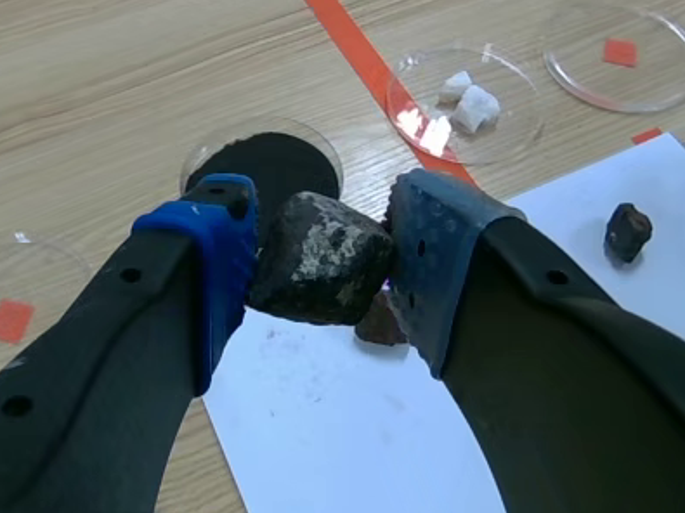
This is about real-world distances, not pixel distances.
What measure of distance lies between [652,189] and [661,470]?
0.34 metres

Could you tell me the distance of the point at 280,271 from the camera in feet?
0.44

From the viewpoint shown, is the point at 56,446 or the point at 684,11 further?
the point at 684,11

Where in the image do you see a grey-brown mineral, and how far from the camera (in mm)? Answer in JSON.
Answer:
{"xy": [314, 250], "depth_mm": 134}

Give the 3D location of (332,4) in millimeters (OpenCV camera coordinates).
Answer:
(-7, -171, 454)

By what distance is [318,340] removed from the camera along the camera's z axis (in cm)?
33.3

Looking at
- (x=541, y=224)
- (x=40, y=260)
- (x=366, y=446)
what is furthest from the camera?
(x=541, y=224)

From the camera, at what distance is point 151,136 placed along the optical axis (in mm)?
391

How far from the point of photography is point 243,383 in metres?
0.32

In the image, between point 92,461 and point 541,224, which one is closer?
point 92,461

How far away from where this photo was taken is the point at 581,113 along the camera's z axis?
41.4 cm

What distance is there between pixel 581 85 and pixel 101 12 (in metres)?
0.32

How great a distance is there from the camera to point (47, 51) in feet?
1.39

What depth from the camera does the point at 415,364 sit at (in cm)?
32.9

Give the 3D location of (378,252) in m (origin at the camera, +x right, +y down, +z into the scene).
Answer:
(0.007, -0.001, 0.140)

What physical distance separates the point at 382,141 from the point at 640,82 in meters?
0.17

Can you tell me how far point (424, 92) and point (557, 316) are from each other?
0.34m

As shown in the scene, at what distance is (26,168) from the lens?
1.231 feet
